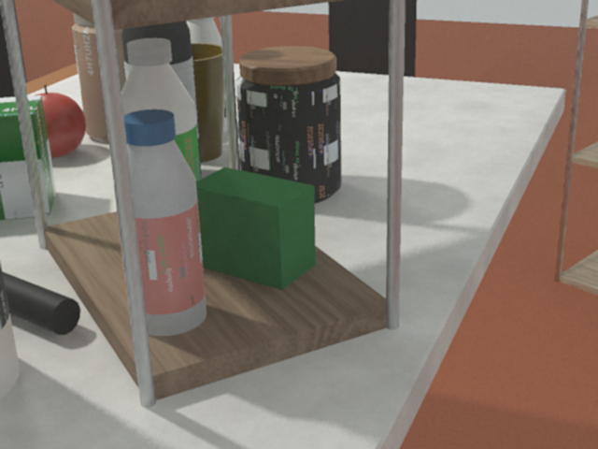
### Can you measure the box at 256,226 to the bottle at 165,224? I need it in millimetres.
86

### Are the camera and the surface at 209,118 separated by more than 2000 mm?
No.

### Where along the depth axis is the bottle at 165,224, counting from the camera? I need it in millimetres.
524

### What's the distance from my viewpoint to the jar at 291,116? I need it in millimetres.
737

